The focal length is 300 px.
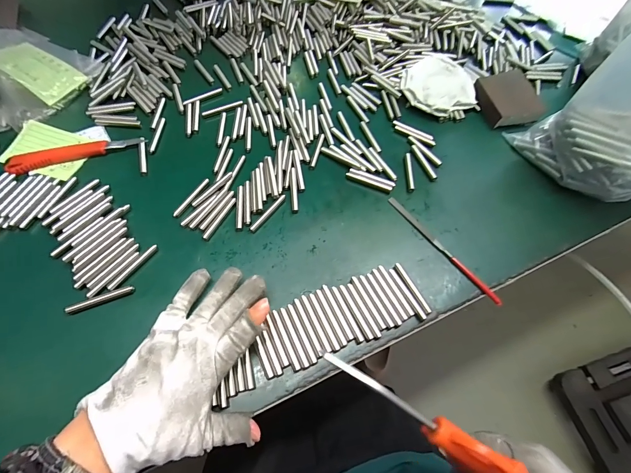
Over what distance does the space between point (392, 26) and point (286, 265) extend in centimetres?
46.6

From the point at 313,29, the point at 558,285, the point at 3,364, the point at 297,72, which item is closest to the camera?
the point at 3,364

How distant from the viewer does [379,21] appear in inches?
20.48

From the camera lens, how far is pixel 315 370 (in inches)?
10.68

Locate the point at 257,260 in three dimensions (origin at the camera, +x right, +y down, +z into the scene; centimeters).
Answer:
(-6.1, 2.6, 32.3)

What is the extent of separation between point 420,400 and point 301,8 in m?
1.379

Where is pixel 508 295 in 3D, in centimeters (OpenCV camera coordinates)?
(88.3, 27.2, 138.9)

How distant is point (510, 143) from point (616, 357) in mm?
1148

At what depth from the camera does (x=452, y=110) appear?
17.15 inches

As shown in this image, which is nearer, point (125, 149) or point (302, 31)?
point (125, 149)

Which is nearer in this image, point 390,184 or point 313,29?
point 390,184

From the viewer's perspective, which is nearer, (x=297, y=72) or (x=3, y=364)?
(x=3, y=364)

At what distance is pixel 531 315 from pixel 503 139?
1206 mm

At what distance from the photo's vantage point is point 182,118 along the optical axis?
413 mm

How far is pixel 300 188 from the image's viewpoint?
0.362 m

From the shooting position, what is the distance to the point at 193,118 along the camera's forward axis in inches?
16.24

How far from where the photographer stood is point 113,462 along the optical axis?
0.194 metres

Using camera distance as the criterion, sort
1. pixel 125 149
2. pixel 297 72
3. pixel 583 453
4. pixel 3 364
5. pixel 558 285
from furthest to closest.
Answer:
pixel 558 285
pixel 583 453
pixel 297 72
pixel 125 149
pixel 3 364

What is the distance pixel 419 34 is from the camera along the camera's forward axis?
53.0 centimetres

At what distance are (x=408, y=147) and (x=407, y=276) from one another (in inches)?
7.42

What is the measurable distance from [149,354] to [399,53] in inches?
21.13

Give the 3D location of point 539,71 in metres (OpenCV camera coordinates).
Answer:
(0.368, -0.271, 0.497)

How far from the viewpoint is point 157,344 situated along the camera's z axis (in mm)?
248
